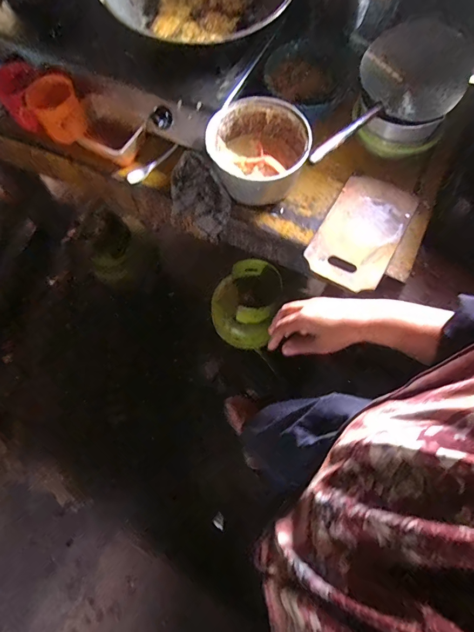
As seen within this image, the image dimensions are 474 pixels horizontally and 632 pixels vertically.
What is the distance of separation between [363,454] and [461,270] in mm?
850

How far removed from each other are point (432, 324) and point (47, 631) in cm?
134.7

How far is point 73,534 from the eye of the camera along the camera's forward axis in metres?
1.177

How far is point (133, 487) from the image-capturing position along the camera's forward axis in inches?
51.89

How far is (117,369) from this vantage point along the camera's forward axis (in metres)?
1.447

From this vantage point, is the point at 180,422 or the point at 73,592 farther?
the point at 180,422

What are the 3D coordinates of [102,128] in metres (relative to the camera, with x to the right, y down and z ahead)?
(-0.323, -0.450, 0.912)

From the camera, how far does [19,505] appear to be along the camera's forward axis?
120.7cm

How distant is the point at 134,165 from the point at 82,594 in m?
1.208

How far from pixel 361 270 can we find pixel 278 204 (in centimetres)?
23.1

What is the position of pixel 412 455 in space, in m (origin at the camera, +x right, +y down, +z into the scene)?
(0.119, 0.094, 0.258)

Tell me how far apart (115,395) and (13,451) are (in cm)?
36.9

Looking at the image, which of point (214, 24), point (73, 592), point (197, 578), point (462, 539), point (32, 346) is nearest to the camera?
point (462, 539)

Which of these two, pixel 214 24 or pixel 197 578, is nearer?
pixel 214 24

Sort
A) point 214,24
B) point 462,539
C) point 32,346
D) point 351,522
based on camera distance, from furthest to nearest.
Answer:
point 32,346 > point 214,24 > point 351,522 > point 462,539

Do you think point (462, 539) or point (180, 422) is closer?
point (462, 539)

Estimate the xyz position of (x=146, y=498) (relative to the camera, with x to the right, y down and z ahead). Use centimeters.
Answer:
(-31.5, 63.0, 131.5)

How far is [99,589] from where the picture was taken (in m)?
1.136

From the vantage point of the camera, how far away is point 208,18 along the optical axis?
2.687ft

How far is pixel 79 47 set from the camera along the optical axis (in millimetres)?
853

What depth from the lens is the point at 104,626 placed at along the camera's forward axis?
3.614 ft

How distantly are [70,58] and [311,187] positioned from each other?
2.046ft

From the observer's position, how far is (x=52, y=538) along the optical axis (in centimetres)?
116.8
